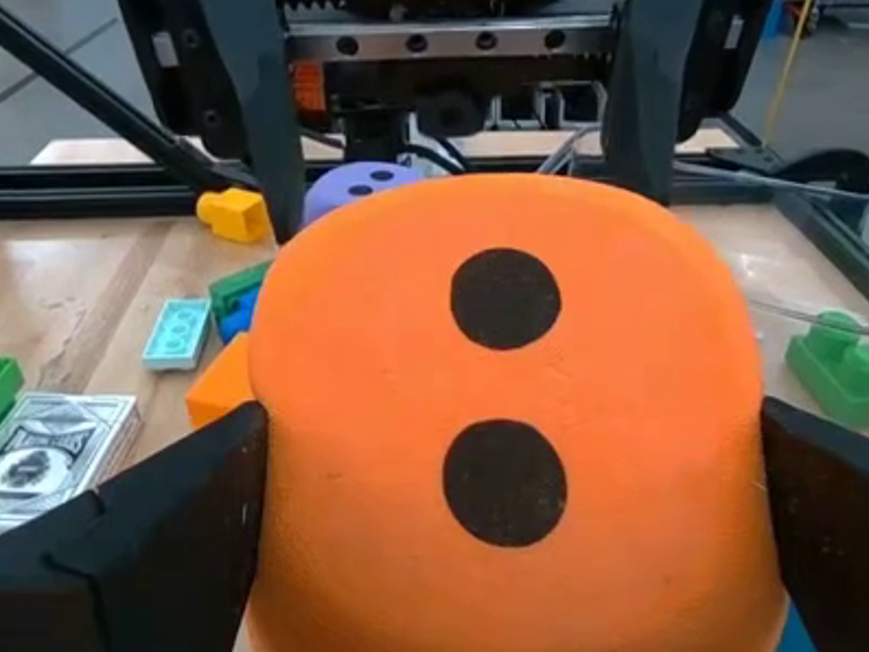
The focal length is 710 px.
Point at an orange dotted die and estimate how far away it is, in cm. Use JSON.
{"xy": [517, 552], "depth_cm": 9.1}
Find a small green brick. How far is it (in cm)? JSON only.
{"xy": [843, 368], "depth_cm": 39.4}
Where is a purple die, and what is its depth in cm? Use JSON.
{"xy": [362, 173], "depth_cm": 50.3}
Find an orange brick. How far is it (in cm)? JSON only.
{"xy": [222, 390], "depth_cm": 38.6}
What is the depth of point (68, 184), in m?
0.637
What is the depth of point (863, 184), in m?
0.613
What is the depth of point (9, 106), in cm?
294.4
